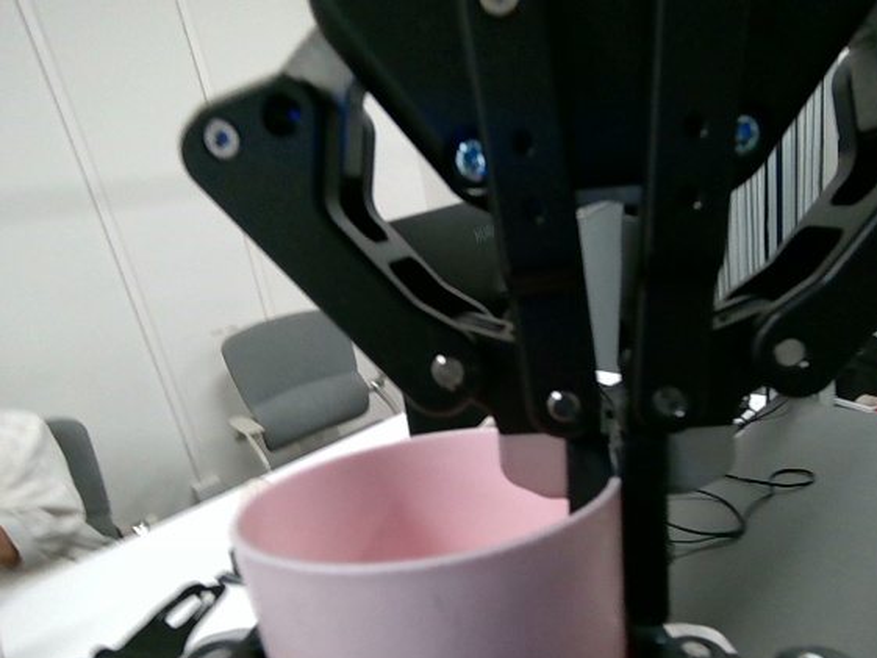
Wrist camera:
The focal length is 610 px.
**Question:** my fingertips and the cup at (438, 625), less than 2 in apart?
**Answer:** nope

